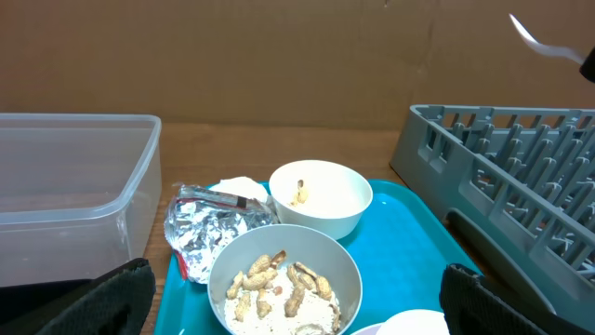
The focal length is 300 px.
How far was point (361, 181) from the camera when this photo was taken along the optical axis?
1.214 feet

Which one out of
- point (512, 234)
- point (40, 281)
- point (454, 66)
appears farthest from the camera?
point (454, 66)

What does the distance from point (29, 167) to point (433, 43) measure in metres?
0.66

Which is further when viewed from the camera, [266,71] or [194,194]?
[266,71]

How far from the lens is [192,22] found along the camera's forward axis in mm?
515

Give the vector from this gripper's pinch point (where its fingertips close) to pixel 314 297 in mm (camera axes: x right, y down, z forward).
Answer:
(15, 78, 166)

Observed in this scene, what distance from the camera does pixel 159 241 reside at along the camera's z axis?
1.060 feet

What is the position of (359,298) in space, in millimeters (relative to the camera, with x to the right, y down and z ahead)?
(46, 98, 228)

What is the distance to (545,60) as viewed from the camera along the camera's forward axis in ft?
2.02

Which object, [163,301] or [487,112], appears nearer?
[163,301]

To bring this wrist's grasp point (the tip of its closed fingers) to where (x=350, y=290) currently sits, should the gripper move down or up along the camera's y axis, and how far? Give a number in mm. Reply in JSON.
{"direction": "down", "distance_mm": 67}

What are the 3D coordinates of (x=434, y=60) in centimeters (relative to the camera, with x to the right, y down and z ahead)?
(26.8, -21.3, 59.0)

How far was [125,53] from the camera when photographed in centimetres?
52.9

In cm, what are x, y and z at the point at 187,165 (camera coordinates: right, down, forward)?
(-16.9, -0.5, 46.1)

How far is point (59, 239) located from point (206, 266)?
0.12 meters

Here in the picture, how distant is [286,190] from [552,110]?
1.655 ft

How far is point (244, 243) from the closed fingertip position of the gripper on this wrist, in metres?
0.19

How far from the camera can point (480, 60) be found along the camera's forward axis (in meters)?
0.60

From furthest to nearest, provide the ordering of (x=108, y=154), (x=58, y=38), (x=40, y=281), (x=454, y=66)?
(x=454, y=66)
(x=58, y=38)
(x=108, y=154)
(x=40, y=281)

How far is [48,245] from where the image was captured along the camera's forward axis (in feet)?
0.71

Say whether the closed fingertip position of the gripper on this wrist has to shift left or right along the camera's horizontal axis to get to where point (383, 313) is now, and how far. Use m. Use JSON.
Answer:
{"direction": "right", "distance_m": 0.077}

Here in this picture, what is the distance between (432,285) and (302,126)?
0.41m

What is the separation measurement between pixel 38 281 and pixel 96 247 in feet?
0.18

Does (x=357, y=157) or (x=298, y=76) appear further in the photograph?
(x=298, y=76)

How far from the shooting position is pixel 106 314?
0.07 metres

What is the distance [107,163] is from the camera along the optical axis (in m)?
0.37
